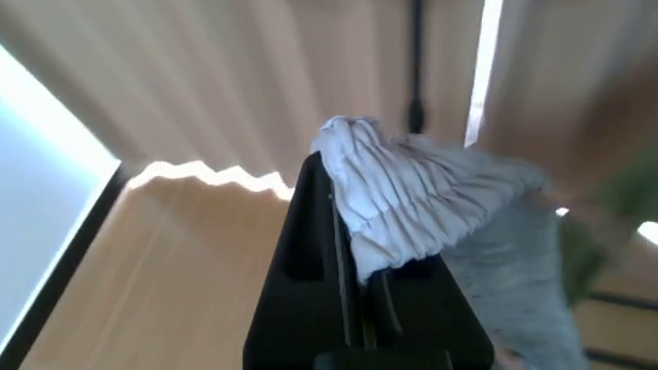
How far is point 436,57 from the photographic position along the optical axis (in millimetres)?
836

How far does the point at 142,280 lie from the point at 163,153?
48.8 cm

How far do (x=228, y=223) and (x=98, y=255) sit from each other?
55.1 cm

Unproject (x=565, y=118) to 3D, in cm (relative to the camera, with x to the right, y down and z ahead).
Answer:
(53.4, -15.2, 90.4)

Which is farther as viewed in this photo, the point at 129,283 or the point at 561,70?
the point at 129,283

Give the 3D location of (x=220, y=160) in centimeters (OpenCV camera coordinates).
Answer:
(-40.6, -9.1, 144.7)

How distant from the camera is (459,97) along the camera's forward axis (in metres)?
0.920

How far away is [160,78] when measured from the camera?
3.602 ft

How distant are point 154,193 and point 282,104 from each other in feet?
2.796

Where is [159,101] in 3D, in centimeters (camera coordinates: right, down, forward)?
(-53.3, -26.4, 120.6)

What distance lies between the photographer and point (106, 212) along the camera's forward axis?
1577 millimetres

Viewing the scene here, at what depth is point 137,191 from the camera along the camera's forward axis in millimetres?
1645

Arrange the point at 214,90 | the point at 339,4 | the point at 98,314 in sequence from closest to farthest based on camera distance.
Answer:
1. the point at 339,4
2. the point at 214,90
3. the point at 98,314

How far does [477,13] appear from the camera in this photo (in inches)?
28.77

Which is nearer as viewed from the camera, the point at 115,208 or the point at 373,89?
the point at 373,89

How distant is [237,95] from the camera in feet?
3.553

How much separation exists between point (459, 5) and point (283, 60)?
411 mm

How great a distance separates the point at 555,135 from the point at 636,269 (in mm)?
550

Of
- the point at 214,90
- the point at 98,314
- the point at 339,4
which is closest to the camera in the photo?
the point at 339,4

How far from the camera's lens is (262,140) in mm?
1256

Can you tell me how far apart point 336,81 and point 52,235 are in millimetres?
1225

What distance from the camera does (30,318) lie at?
4.710 feet

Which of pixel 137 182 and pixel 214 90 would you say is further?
pixel 137 182
